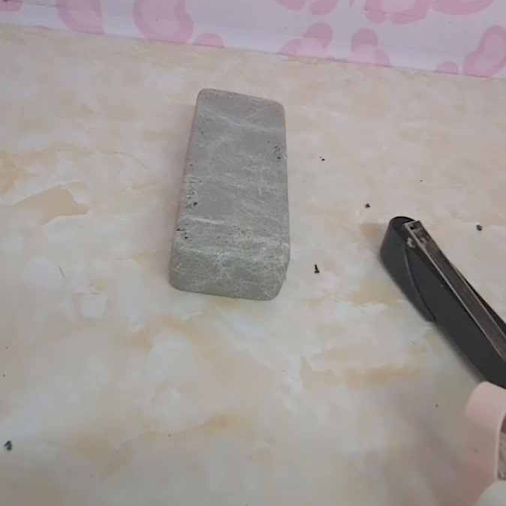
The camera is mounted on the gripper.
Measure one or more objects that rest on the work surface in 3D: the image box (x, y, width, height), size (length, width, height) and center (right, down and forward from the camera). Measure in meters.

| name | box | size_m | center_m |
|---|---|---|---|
| gray stone block | [170, 89, 120, 211] | [0.149, 0.063, 0.036] | [-0.013, -0.036, 0.333] |

